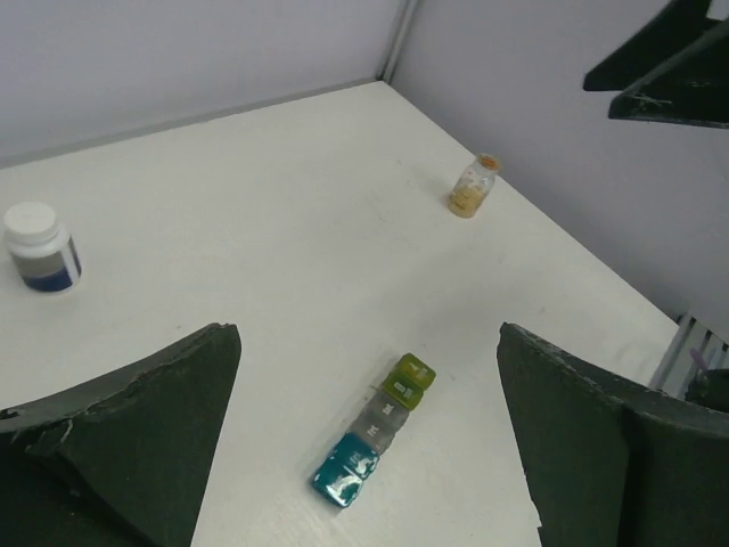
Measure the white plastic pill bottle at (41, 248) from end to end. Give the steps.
Real span ≈ 9.0 cm
Edge pixels: (22, 203), (59, 290)
Span in the image = √((59 − 22)² + (290 − 203)²) = 95 px
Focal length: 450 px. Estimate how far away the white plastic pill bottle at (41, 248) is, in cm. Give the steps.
Depth = focal length × real span ÷ span in the image = 450 × 9.0 ÷ 95 = 42.6 cm
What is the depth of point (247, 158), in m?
0.644
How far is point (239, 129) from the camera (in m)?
0.680
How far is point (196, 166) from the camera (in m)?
0.605
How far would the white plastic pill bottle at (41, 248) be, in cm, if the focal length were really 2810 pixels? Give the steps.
Depth = focal length × real span ÷ span in the image = 2810 × 9.0 ÷ 95 = 266.2 cm
